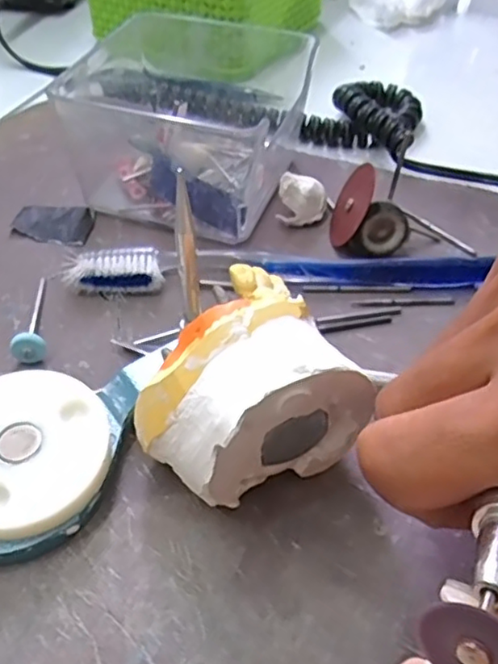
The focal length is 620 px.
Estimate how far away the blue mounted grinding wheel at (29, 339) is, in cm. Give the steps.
Opposite edges: (41, 278), (41, 364)
Actual size: about 3.4 cm
Size in pixels = 364 - 278 = 86 px
Distance from the camera = focal length * actual size / size in pixels = 620 * 3.4 / 86 = 24.5 cm
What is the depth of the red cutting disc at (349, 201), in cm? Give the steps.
Opposite edges: (371, 164), (332, 247)
Actual size: about 4.0 cm
Size in pixels = sqrt((371 - 332)^2 + (247 - 164)^2) = 92 px
Distance from the camera = focal length * actual size / size in pixels = 620 * 4.0 / 92 = 27.0 cm
